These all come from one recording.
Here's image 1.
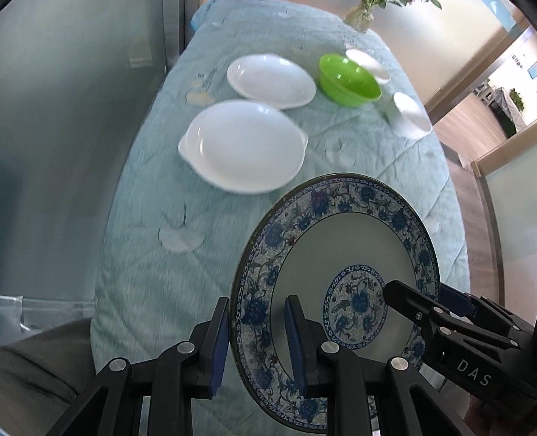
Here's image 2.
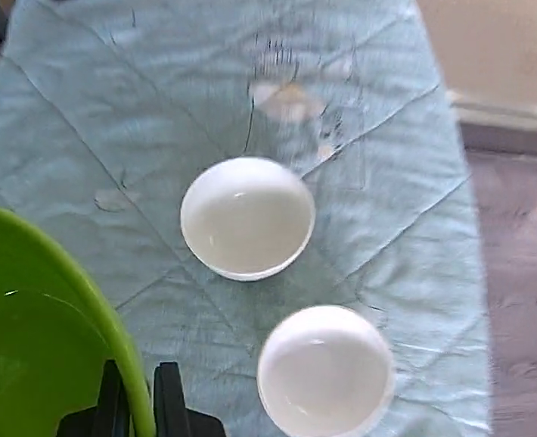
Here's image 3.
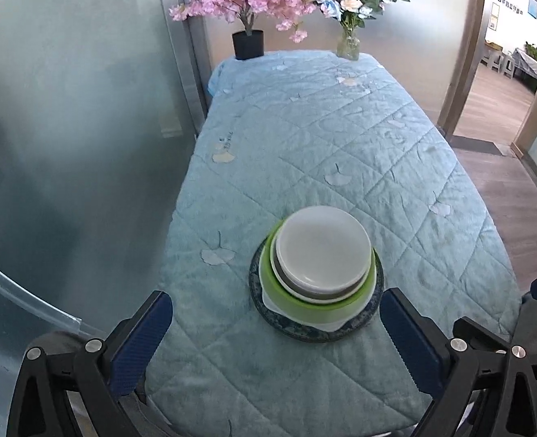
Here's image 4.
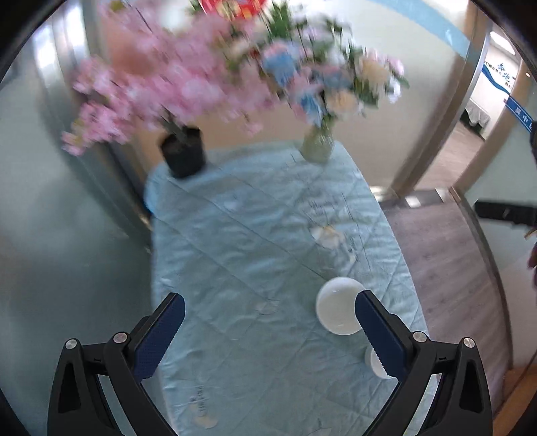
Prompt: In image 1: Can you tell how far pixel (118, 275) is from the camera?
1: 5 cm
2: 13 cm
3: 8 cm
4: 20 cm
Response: 4

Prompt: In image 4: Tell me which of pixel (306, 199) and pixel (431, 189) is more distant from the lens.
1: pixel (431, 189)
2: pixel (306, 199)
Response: 1

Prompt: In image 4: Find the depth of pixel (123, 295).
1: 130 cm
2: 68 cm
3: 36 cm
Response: 2

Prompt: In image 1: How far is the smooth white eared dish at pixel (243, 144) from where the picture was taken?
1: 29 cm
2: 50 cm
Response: 1

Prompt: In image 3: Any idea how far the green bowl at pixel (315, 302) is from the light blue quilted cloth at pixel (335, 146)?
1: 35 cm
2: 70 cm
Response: 1

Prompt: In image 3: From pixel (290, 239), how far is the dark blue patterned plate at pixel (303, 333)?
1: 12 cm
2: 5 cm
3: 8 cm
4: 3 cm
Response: 1

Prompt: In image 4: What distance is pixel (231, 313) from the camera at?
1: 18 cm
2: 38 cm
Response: 2

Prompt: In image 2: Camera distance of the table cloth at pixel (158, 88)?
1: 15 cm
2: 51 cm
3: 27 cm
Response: 2

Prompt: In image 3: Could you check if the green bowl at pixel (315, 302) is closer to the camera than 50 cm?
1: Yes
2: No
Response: 1

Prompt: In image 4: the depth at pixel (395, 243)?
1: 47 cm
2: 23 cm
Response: 1

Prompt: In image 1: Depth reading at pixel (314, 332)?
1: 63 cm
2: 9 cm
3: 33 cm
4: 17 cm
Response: 2

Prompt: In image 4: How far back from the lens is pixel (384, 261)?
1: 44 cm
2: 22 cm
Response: 1

